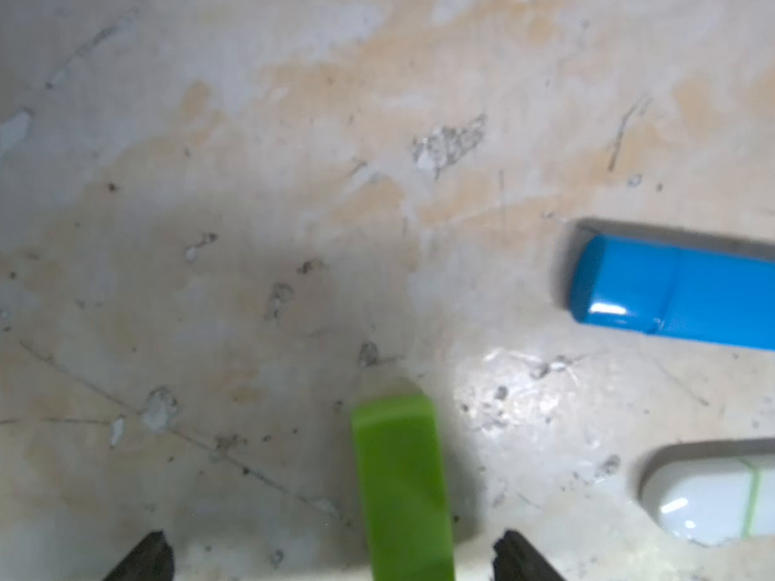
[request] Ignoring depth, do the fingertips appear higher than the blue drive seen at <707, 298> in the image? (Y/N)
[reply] N
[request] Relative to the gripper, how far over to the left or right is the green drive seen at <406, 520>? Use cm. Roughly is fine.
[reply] right 1
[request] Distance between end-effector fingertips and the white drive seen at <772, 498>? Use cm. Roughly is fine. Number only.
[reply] 9
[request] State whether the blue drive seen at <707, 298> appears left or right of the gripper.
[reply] right
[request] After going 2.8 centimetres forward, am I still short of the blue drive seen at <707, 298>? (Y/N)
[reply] N
